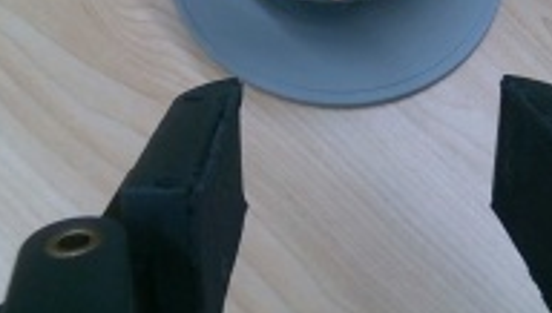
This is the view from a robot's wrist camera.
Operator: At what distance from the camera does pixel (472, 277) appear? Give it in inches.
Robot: About 9.8 in.
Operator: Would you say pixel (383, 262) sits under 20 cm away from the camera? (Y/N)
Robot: N
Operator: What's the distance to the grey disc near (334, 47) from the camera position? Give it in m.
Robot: About 0.275 m.
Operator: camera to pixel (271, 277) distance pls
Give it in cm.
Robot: 25.1 cm, roughly.
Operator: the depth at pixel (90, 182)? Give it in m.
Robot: I'd estimate 0.264 m.
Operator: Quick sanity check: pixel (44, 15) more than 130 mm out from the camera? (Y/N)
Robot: Y
